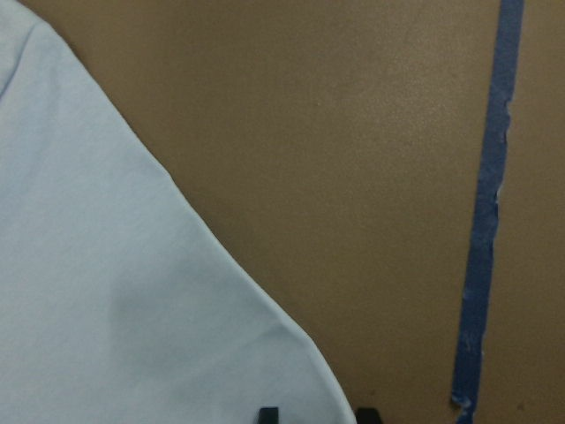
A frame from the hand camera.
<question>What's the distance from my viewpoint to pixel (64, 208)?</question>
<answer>I'd say 17.2 cm.</answer>
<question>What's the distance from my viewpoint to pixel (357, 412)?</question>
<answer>I'd say 15.4 cm.</answer>
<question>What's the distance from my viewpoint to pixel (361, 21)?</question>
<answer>I'd say 17.9 cm.</answer>
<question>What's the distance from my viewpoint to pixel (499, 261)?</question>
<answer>I'd say 16.1 cm.</answer>
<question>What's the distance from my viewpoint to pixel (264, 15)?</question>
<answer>I'd say 18.2 cm.</answer>
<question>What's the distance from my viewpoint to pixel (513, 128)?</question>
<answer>I'd say 16.9 cm.</answer>
